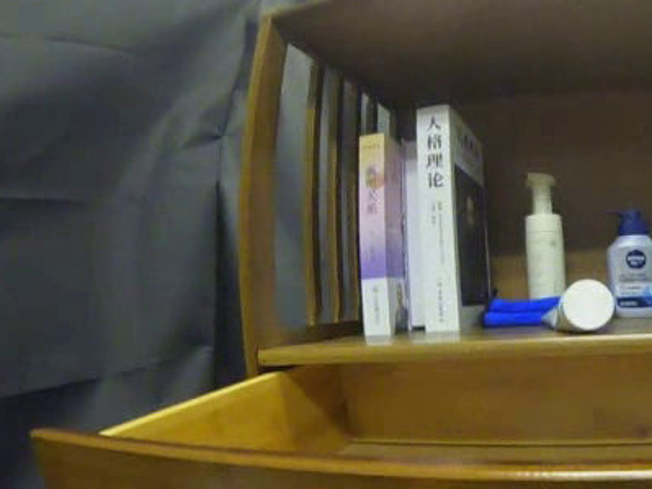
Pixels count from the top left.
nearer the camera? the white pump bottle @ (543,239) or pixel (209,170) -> the white pump bottle @ (543,239)
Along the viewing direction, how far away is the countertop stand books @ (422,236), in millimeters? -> approx. 531 millimeters
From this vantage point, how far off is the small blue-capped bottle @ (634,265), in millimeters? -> approx. 507 millimeters
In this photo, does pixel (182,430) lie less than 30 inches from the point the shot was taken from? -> yes
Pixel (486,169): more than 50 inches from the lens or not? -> no
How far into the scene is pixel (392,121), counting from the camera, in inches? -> approx. 30.5 inches
